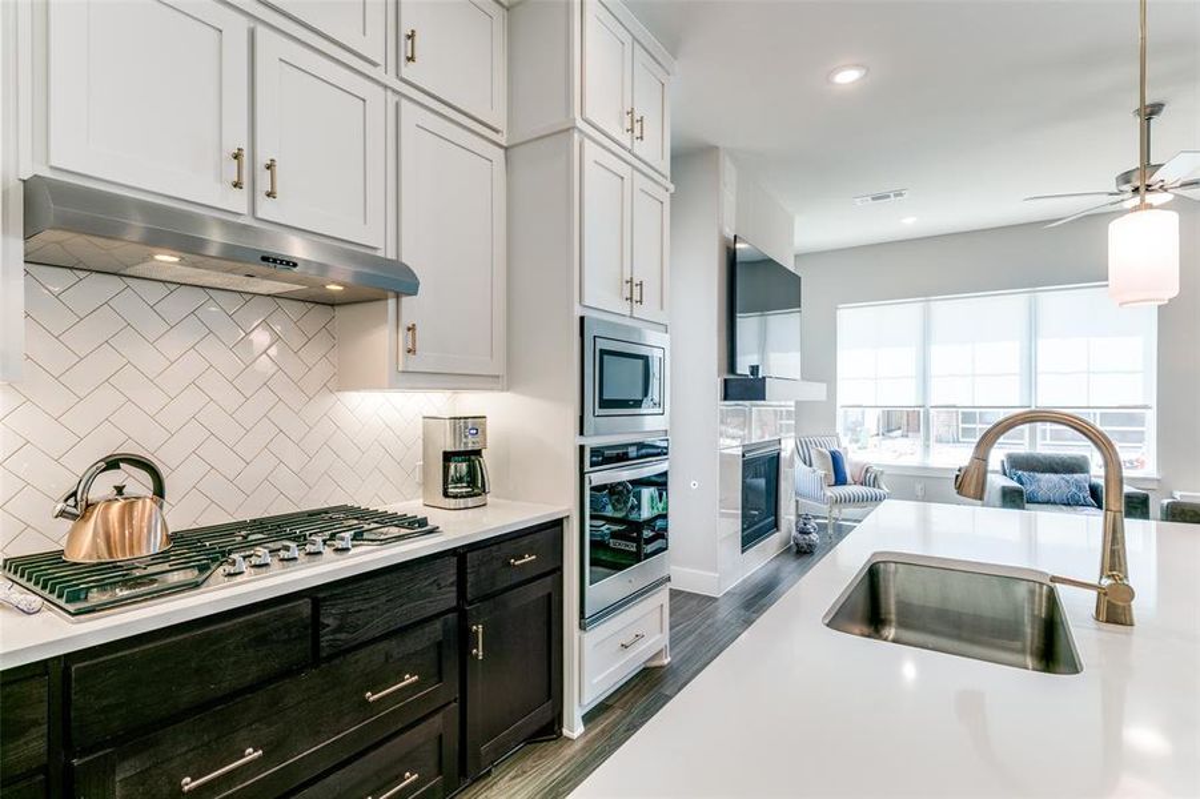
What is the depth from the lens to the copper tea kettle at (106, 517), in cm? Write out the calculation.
Edges: (55, 512), (165, 512)
Real size across the line of sight ~ 26.5 cm
Size in the image = 165 - 55 = 110 px
Focal length ~ 580 px
Distance = focal length * real size / size in the image = 580 * 26.5 / 110 = 139.7 cm
